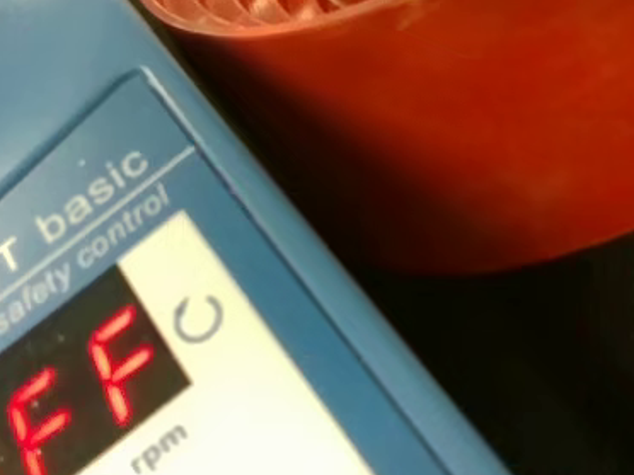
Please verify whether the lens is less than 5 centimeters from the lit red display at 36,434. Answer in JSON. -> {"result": false}
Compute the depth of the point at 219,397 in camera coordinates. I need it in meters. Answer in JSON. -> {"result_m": 0.092}
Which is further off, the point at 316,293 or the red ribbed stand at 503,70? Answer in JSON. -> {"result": "red ribbed stand at 503,70"}
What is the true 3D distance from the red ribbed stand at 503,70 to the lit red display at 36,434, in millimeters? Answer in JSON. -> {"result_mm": 66}
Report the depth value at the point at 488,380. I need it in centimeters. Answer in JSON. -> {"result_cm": 13.7}
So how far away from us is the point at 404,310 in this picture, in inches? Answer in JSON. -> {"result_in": 6.0}
